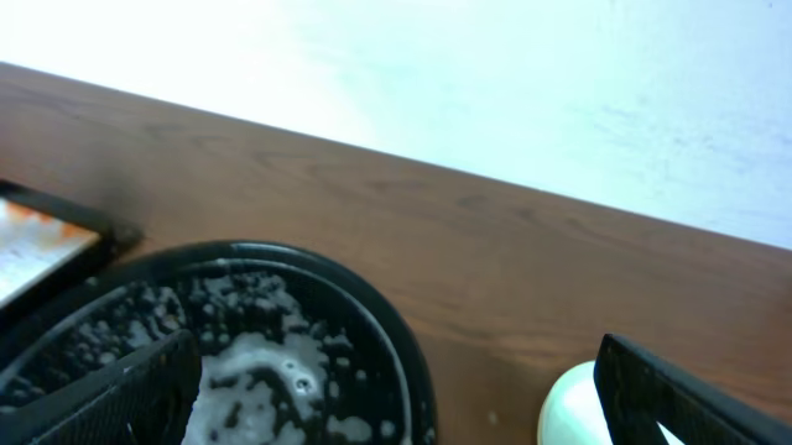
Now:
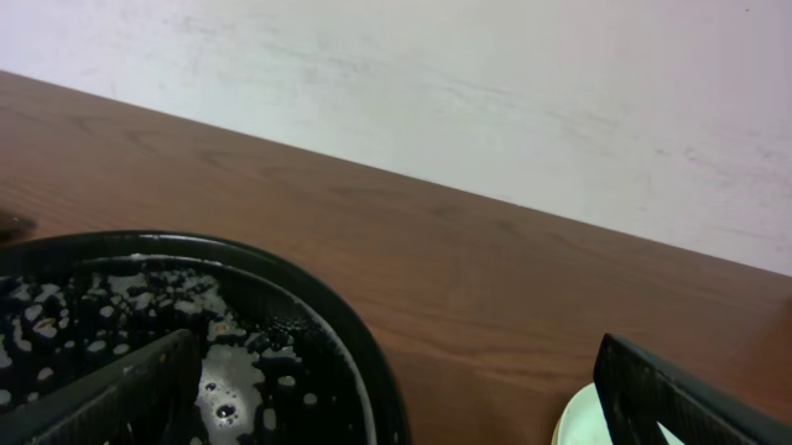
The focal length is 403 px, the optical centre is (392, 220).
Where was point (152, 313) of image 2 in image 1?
[240, 309]
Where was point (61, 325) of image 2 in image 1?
[180, 320]
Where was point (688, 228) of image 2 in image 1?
[704, 210]
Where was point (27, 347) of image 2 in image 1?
[163, 337]
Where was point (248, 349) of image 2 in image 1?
[312, 336]
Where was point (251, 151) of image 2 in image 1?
[298, 149]
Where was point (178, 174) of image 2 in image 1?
[240, 179]
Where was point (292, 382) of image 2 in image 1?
[347, 362]
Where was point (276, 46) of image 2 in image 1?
[315, 53]
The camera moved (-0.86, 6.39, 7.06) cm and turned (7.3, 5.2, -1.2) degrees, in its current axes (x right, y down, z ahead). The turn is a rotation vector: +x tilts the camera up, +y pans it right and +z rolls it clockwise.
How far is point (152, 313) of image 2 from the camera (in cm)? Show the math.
In image 1: (240, 309)
Lens distortion: small
With the camera's turn undone = (240, 309) rotated by (-7.3, -5.2, 1.2) degrees = (187, 366)
Shift in y = 366 − 313 = 53 px
Pixels from centre = 366 − 220 = 146 px
Depth = (focal length × move down − pixels from centre × move ahead) ÷ shift = (403 × 6.39 − 146 × 7.06) ÷ 53 = (2575.17 − 1030.76) ÷ 53 = 1544.41 ÷ 53 = 29.1 cm
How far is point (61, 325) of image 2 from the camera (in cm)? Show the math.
In image 1: (180, 320)
Lens distortion: small
With the camera's turn undone = (180, 320) rotated by (-7.3, -5.2, 1.2) degrees = (118, 379)
Shift in x = 118 − 61 = 57 px
Pixels from centre = 118 − 392 = -274 px
Depth = (focal length × move right − pixels from centre × move ahead) ÷ shift = (403 × (-0.86) − (-274) × 7.06) ÷ 57 = (-346.58 − (-1934.44)) ÷ 57 = 1587.86 ÷ 57 = 27.9 cm
